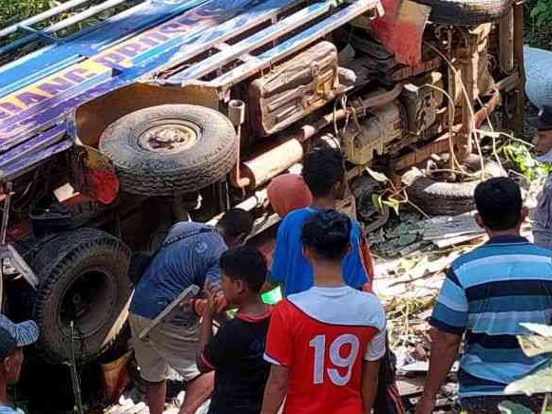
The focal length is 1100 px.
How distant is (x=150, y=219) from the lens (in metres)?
7.47

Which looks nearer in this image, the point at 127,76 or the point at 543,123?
the point at 543,123

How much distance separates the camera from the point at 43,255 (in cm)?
658

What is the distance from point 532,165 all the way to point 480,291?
4.16 meters

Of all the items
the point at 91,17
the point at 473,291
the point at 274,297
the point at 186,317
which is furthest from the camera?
the point at 91,17

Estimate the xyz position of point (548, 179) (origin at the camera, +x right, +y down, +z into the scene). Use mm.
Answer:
(1437, -143, 5880)

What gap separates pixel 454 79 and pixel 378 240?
56.8 inches

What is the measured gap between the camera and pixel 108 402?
22.9 ft

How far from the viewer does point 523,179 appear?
9293 millimetres

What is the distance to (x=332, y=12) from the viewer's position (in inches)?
320

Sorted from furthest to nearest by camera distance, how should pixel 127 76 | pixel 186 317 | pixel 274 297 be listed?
1. pixel 127 76
2. pixel 186 317
3. pixel 274 297

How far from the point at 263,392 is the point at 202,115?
272cm

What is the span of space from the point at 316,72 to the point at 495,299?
3.50 m

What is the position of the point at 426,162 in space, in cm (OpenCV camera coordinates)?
(122, -36, 900)

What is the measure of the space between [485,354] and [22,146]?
325cm

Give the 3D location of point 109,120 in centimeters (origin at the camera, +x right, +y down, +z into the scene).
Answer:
(-110, -58, 728)

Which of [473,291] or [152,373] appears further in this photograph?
[152,373]

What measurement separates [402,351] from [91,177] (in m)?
2.17

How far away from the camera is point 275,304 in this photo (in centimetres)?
480

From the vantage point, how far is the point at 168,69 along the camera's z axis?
291 inches

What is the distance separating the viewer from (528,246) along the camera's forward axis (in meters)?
4.50

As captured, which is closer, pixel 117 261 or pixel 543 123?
pixel 543 123

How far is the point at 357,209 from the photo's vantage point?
8.57 metres
